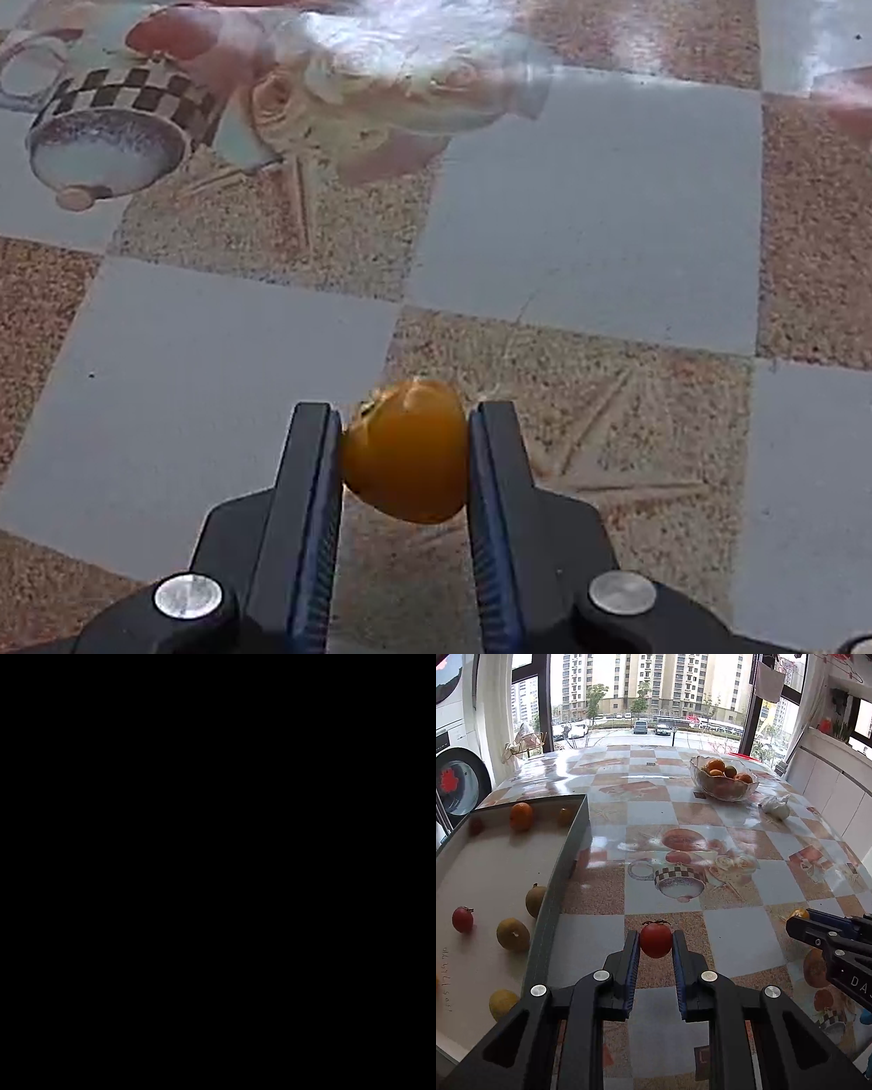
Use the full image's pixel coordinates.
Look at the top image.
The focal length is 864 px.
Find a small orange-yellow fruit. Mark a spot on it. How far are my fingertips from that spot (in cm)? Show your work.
Where the fingertips would meet: pixel (404, 453), depth ≈ 12.9 cm
Small orange-yellow fruit: pixel (406, 447), depth ≈ 10.8 cm
Ahead = object depth - fingertip depth = 10.8 - 12.9 = -2.1 cm
Right of the fingertips ≈ 0.0 cm
Down from the fingertips ≈ -0.7 cm
Distance = √(ahead² + right² + down²) = √((-2.1)² + 0.0² + (-0.7)²) = 2.2 cm
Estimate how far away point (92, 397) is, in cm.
15.6
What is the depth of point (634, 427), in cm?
14.0
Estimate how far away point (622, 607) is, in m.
0.072
